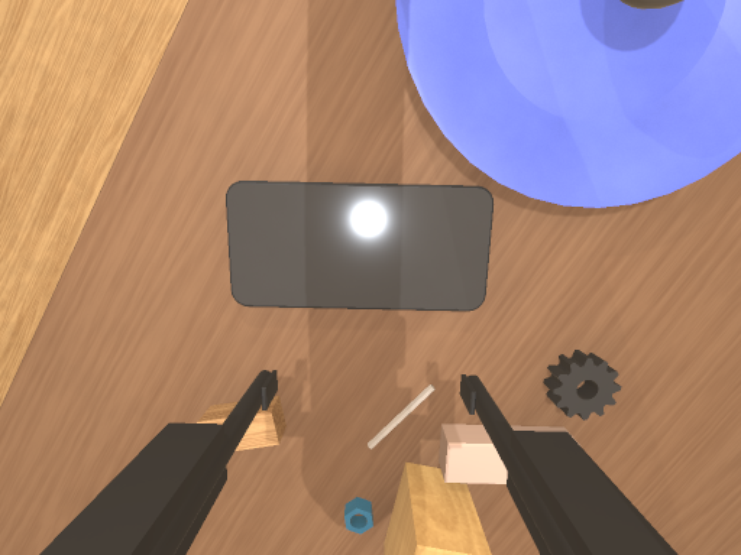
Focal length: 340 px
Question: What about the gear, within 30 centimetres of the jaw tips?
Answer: yes

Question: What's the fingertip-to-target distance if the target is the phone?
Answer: roughly 9.0 centimetres

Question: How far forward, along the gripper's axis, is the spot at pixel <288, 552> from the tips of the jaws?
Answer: 8.4 centimetres in the pointing direction.

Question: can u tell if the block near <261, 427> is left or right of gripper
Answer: I'm going with left.

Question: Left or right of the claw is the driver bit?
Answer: Right for the driver bit.

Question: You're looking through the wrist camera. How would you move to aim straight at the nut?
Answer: 0.9 centimetres to the left and 15.1 centimetres down in the tool frame.

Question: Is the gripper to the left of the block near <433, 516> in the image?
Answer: yes

